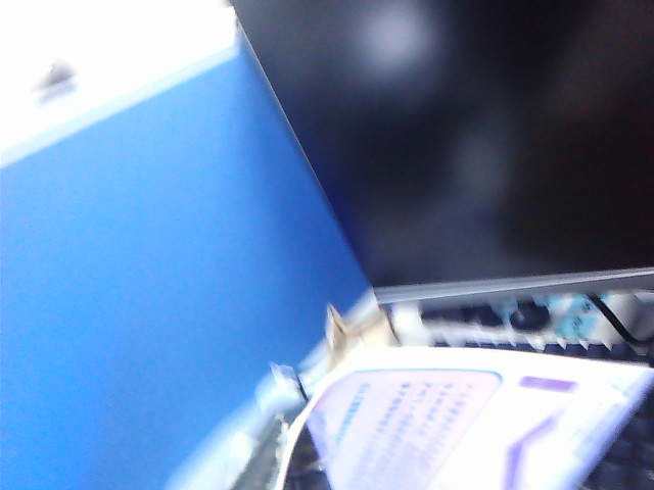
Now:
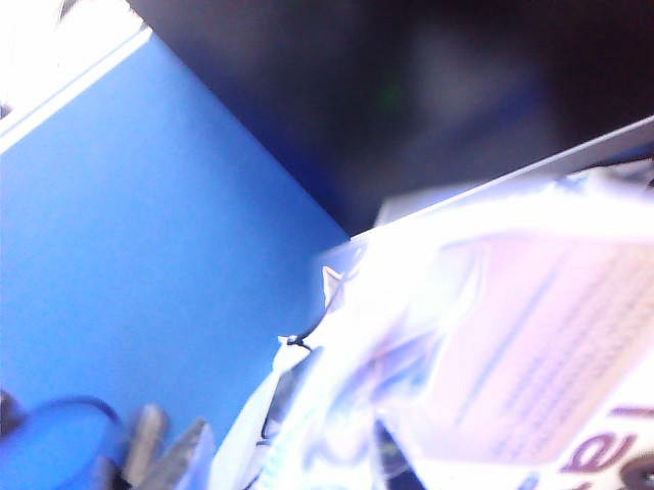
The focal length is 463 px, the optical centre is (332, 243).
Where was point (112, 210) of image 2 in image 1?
[151, 207]
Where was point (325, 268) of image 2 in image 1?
[333, 313]
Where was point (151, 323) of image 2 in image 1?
[156, 323]
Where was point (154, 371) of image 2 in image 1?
[145, 371]
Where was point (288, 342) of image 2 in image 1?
[279, 375]
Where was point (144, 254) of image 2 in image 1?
[168, 255]
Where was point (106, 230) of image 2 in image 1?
[140, 224]
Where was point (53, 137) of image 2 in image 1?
[118, 126]
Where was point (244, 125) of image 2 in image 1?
[307, 167]
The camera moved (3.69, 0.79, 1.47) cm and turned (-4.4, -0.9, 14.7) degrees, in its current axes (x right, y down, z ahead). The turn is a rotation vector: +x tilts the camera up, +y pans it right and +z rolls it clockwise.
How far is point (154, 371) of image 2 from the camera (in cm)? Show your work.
Same point in image 1: (145, 371)
Lens distortion: small
With the camera's turn undone = (145, 371) rotated by (4.4, 0.9, -14.7) degrees = (190, 374)
Disparity in x = 190 - 154 = 36 px
Pixels from centre = 190 - 332 = -142 px
Depth = (focal length * move right - pixels from centre * move ahead) / disparity = (463 * 3.69 - (-142) * 1.47) / 36 = (1708.47 - (-208.74)) / 36 = 1917.21 / 36 = 53.3 cm
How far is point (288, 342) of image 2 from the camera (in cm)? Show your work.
Same point in image 1: (279, 375)
Lens distortion: small
With the camera's turn undone = (279, 375) rotated by (4.4, 0.9, -14.7) degrees = (317, 345)
Disparity in x = 317 - 288 = 29 px
Pixels from centre = 317 - 332 = -15 px
Depth = (focal length * move right - pixels from centre * move ahead) / disparity = (463 * 3.69 - (-15) * 1.47) / 29 = (1708.47 - (-22.05)) / 29 = 1730.52 / 29 = 59.7 cm
